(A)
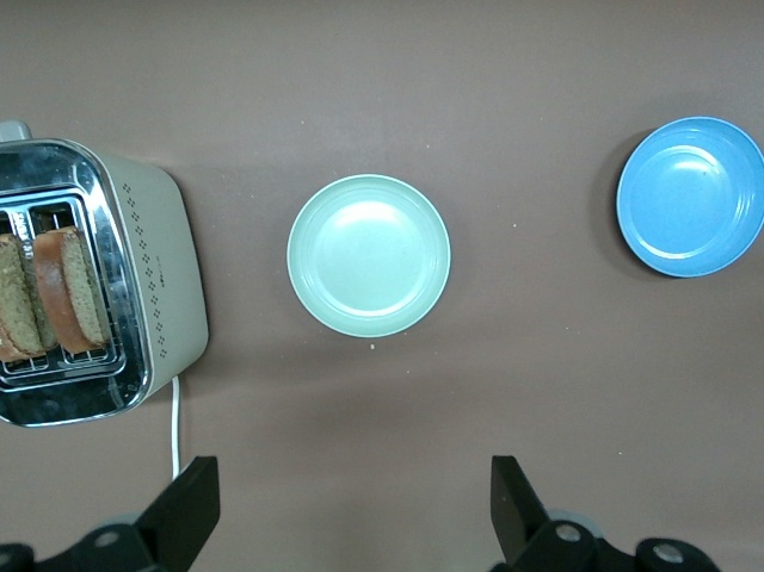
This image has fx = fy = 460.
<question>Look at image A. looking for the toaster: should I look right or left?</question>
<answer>left</answer>
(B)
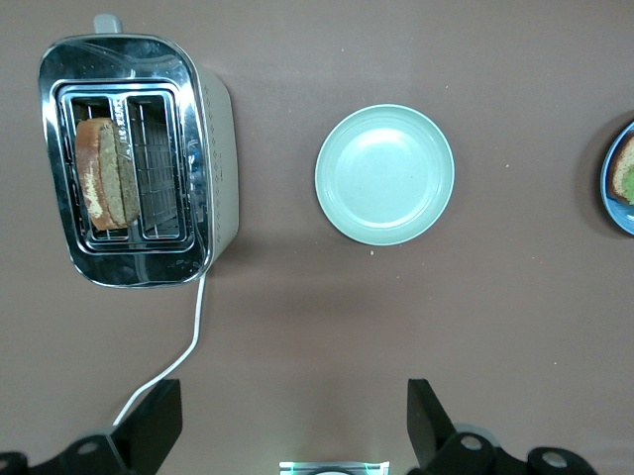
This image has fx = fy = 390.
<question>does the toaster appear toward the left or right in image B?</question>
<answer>left</answer>
